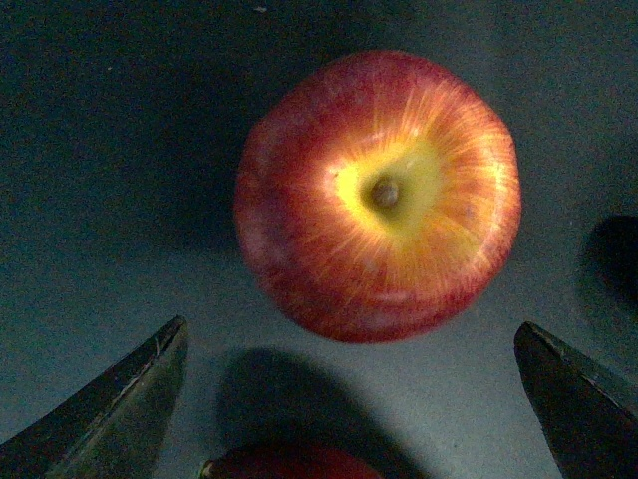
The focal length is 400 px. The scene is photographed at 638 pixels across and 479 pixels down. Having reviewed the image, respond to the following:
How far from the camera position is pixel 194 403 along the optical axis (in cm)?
15.8

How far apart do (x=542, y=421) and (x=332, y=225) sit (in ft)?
0.217

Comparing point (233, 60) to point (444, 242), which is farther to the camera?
point (233, 60)

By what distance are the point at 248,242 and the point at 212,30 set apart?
0.109 meters

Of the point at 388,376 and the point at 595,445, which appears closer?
the point at 595,445

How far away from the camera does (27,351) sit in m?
0.159

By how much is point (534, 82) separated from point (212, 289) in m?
0.152

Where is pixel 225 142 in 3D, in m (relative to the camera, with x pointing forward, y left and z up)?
(0.159, 0.038, 0.041)

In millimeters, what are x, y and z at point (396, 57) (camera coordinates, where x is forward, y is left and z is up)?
(95, -19, 45)

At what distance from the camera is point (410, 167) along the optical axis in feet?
0.304

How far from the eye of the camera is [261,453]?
0.132 metres

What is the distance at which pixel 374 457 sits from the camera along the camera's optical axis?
0.158 m

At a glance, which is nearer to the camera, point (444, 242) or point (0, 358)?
point (444, 242)

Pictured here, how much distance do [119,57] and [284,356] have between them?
138mm

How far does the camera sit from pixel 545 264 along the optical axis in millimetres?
157

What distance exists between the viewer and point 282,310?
102 mm

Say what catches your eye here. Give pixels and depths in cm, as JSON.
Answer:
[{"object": "apple", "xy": [379, 195], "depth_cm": 9.3}]

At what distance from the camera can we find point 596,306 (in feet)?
0.516
